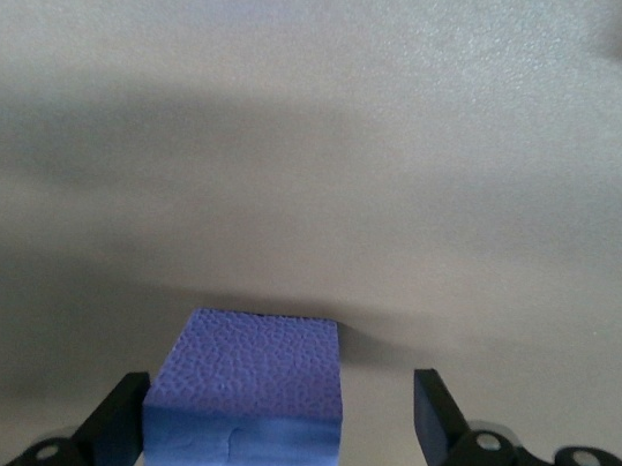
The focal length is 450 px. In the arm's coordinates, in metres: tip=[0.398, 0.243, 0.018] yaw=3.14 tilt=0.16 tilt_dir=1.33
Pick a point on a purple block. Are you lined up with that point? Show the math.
Purple block: at (242, 405)
Going straight down, the gripper lands at: (283, 376)
Error right in the picture: about -0.009 m
Error up in the picture: about 0.011 m (measured in the arm's xy plane; from this camera angle, the point appears below the landing spot)
Picture right, in the arm's axes = (cos(yaw), sin(yaw)) = (cos(3.14), sin(3.14)) = (-1.000, 0.002)
Picture up, in the arm's axes = (-sin(yaw), cos(yaw)) = (-0.002, -1.000)
Move = error right * picture right + error up * picture up = -0.009 * (-1.000, 0.002) + 0.011 * (-0.002, -1.000) = (0.009, -0.011) m
New position = tip + move = (0.398, 0.243) + (0.009, -0.011) = (0.407, 0.232) m
Distance to move = sqrt(0.009^2 + (-0.011)^2) = 0.014 m
Lined up (within 0.02 m)? 0.014 < 0.02, so yes
